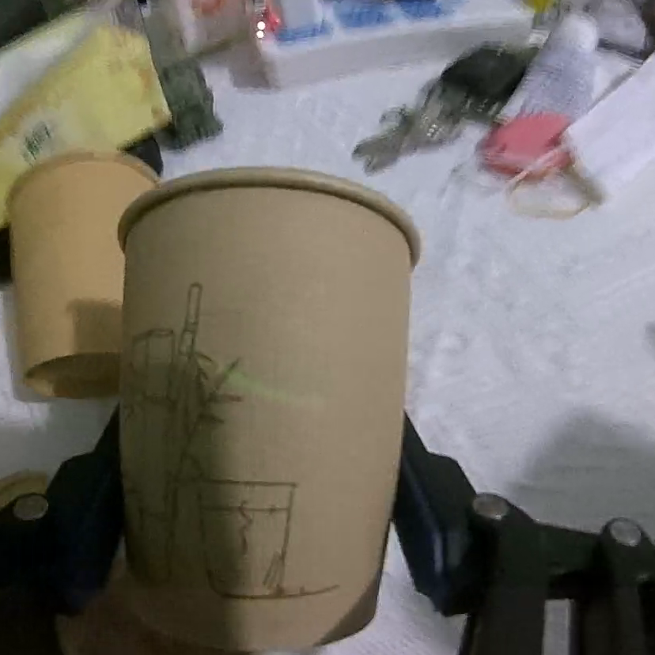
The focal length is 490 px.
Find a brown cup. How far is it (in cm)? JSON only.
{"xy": [268, 284], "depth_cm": 8.4}
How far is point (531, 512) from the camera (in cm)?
13.7
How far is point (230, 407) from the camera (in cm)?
7.9
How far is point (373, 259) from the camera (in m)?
0.089
